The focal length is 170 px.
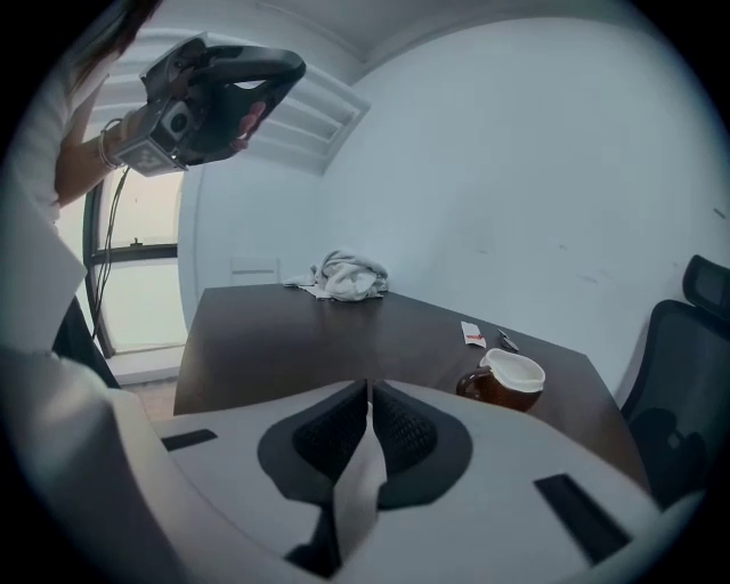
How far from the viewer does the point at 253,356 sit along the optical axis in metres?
0.281

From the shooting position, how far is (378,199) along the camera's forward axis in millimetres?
976

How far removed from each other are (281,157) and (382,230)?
47.81 inches

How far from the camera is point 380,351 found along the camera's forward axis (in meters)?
0.359

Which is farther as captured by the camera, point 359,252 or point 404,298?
point 359,252

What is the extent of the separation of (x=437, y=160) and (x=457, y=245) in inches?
17.52

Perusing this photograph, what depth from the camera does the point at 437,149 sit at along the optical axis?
0.671 m

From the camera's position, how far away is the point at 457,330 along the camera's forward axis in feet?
1.640

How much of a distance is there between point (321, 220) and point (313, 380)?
4.930 ft

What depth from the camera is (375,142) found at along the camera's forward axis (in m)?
0.954

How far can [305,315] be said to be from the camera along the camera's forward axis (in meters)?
0.508

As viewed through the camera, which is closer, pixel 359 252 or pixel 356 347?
pixel 356 347

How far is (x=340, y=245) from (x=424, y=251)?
0.702m

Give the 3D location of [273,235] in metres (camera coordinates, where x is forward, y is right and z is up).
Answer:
(1.356, -0.810, 0.503)

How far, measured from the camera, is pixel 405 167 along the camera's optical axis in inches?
32.07

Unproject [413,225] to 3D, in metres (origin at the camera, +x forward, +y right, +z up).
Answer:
(0.815, 0.234, 0.341)

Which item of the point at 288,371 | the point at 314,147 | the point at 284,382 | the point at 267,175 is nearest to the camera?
the point at 284,382
